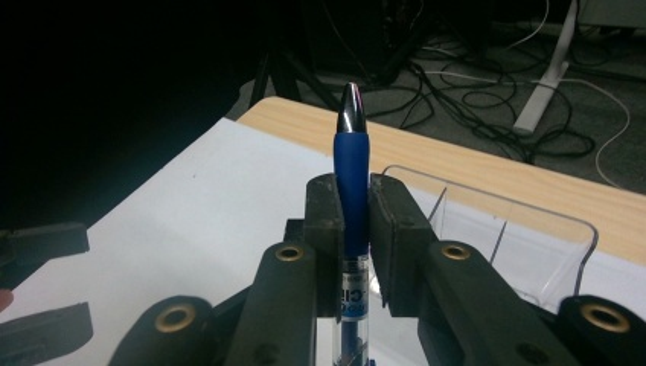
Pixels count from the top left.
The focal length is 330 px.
### Give the depth of the point at <538, 282> relative to the camera. (in mm)
about 215 mm

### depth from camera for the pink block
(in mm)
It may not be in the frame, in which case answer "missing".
missing

### Say the depth of the blue pen. (in mm)
It may not be in the frame, in which case answer "missing".
about 86 mm

